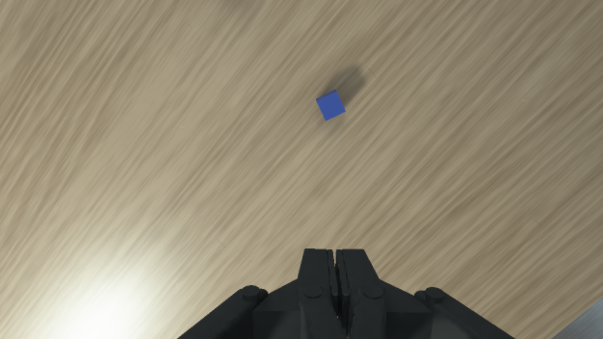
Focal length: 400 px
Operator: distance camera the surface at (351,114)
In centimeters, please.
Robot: ~42.5 centimeters
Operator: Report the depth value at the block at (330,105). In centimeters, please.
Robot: ~40.1 centimeters
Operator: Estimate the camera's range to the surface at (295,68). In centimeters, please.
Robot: ~41.3 centimeters
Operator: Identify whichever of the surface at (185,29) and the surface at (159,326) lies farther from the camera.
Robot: the surface at (159,326)
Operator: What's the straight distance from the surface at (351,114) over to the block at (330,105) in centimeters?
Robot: ~3.4 centimeters
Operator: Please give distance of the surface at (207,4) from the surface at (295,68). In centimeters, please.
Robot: ~10.6 centimeters
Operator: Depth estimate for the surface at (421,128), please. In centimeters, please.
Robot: ~42.7 centimeters
